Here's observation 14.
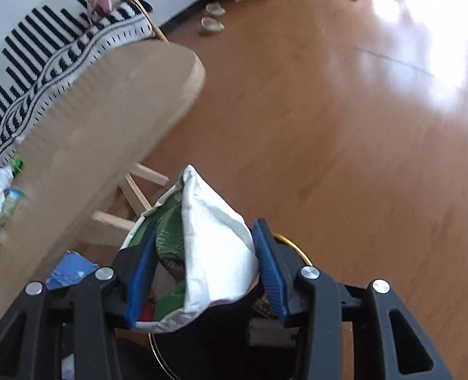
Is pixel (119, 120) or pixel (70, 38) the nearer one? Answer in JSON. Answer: {"answer": "pixel (119, 120)"}
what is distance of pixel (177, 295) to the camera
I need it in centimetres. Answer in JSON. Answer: {"answer_cm": 8.9}
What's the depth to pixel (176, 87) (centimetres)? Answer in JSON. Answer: {"answer_cm": 23.1}
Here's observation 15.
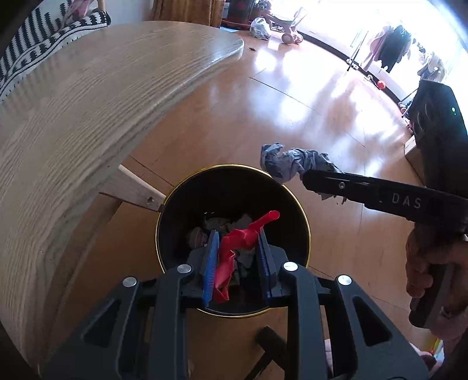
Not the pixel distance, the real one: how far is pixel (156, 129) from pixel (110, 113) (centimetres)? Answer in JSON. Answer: {"answer_cm": 64.2}
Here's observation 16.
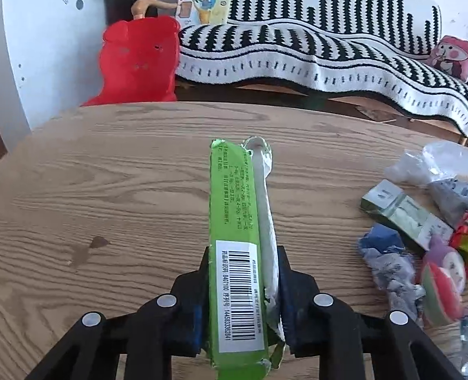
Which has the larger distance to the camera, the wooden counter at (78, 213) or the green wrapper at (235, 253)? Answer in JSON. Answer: {"answer": "wooden counter"}
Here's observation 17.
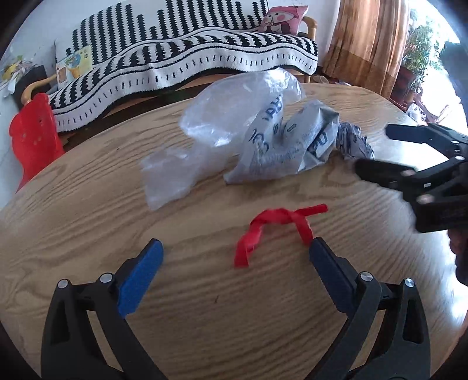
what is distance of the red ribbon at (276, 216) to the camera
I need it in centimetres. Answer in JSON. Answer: {"answer_cm": 11.9}
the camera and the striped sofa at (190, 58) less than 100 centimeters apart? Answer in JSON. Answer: {"answer": true}
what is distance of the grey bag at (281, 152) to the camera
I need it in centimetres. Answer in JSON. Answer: {"answer_cm": 12.3}
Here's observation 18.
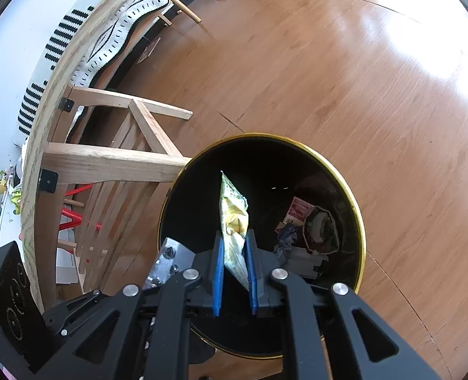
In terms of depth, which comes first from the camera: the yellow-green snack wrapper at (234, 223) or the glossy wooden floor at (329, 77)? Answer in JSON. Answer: {"answer": "yellow-green snack wrapper"}
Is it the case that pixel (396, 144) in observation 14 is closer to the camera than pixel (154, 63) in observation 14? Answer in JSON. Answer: {"answer": false}
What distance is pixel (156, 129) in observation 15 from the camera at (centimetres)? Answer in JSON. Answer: {"answer_cm": 64.2}
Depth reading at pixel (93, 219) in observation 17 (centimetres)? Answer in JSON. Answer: {"answer_cm": 12.5}
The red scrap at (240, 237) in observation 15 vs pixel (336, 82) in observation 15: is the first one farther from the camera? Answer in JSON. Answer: {"answer": false}
